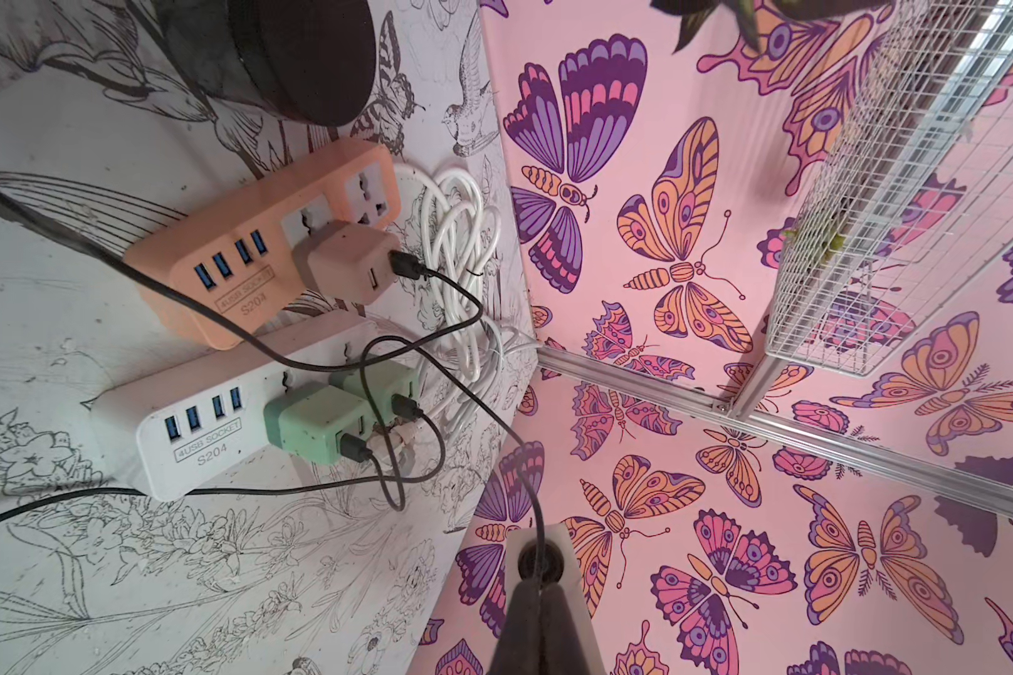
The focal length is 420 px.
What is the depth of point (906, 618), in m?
0.652
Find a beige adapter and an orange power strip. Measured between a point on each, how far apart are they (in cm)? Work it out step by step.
Beige adapter: pixel (349, 261), depth ≈ 22.8 cm
Orange power strip: pixel (252, 261), depth ≈ 21.8 cm
Offset across the image ≈ 4.5 cm
Depth offset = 22.8 - 21.8 = 1.0 cm
Total distance = sqrt(offset across the image^2 + depth offset^2) = sqrt(4.5^2 + 1.0^2) = 4.6 cm
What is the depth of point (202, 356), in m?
0.236
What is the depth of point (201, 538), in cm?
26.6
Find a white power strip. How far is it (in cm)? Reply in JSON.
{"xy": [207, 430], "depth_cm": 21.9}
